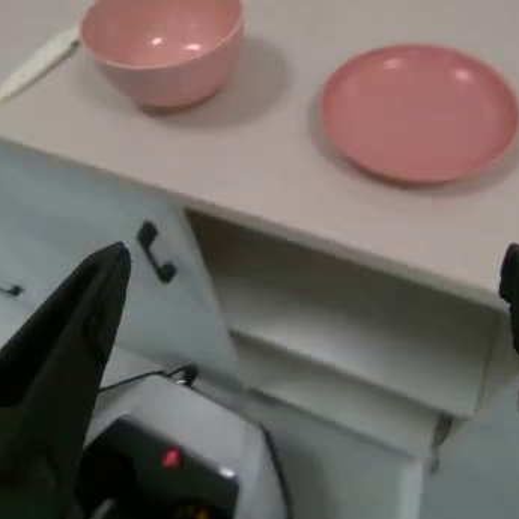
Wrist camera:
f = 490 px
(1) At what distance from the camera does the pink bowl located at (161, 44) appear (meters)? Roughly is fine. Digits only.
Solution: 0.49
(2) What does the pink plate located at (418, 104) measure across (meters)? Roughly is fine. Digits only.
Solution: 0.17
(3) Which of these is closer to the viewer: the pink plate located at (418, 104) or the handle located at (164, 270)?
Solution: pink plate
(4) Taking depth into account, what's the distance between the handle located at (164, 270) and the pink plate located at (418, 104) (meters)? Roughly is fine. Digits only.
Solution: 0.33
